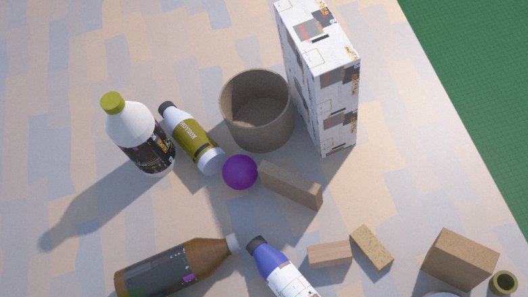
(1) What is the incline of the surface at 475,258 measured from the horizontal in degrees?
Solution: 0
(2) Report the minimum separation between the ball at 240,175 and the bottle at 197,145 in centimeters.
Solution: 1.2
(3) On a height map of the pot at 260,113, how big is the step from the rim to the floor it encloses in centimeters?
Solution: 7.9
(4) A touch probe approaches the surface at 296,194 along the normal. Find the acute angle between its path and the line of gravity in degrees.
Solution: 90
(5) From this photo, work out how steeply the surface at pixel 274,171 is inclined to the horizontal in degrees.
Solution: 0
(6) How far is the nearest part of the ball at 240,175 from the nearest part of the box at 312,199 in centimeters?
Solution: 0.9
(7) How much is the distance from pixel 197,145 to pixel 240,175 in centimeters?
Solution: 9.3
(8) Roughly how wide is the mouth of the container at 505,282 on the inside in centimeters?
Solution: 2.2
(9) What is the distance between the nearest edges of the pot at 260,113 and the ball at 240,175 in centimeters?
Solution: 2.1
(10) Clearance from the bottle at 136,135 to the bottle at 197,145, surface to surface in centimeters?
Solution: 0.5
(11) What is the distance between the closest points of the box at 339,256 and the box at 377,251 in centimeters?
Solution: 0.8
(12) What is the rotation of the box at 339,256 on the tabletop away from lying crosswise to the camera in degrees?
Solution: 6
